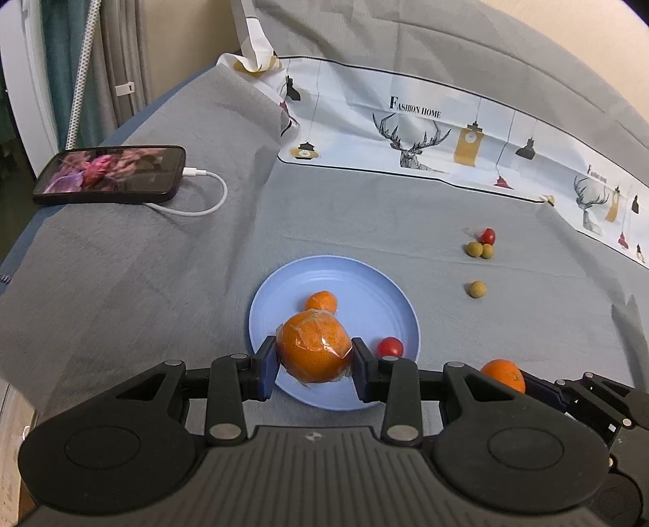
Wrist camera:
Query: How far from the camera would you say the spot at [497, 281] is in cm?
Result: 45 centimetres
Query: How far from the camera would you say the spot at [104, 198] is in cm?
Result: 21 centimetres
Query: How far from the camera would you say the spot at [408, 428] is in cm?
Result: 6 centimetres
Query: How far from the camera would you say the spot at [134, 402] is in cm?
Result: 6 centimetres
